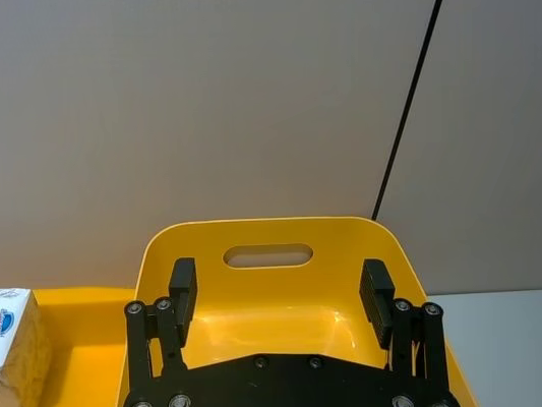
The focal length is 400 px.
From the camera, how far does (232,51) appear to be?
238 mm

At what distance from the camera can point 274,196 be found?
32.2 centimetres

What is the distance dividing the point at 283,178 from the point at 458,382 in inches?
6.96

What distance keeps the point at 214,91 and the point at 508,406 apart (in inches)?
14.43

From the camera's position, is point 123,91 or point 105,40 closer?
point 105,40

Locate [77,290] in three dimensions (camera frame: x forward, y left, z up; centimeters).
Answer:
(32.9, 16.2, -7.3)

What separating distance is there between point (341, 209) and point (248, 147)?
0.336 ft

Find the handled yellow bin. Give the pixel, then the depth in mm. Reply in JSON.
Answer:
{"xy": [335, 253], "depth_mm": 370}

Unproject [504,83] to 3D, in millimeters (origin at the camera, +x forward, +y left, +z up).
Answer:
(272, -158, 81)

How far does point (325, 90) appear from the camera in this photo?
0.262 meters

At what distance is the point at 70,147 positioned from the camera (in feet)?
0.889

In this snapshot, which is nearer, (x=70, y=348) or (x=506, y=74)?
(x=506, y=74)

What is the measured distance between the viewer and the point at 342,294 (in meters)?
0.402

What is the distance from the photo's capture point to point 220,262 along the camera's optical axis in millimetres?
358

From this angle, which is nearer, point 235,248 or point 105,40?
point 105,40

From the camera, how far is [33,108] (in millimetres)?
248

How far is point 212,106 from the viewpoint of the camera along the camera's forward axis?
261 millimetres

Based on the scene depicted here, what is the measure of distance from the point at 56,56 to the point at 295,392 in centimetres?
22.5
